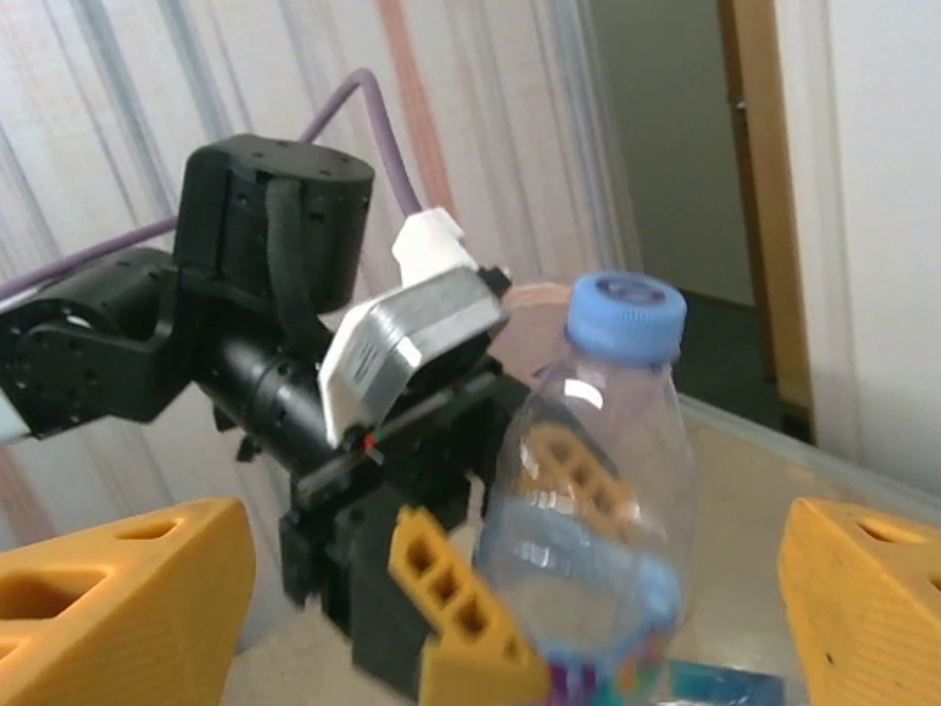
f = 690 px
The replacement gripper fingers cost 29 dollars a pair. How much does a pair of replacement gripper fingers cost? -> 29 dollars
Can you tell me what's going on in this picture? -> A black robot arm with a yellow-orange gripper is at a clear plastic bottle on a table, with another gripper's yellow-orange fingers at the edges of the view.
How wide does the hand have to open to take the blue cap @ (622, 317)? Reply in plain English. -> It's about 3.1 cm across.
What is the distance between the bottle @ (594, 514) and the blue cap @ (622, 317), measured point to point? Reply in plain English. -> ~5.9 cm
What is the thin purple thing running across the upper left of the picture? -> It is a purple cable that runs to the robot arm.
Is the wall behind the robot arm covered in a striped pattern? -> Yes, the wall behind it has vertical stripes.
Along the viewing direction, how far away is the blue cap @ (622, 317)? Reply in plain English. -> It's about 18.1 cm away.
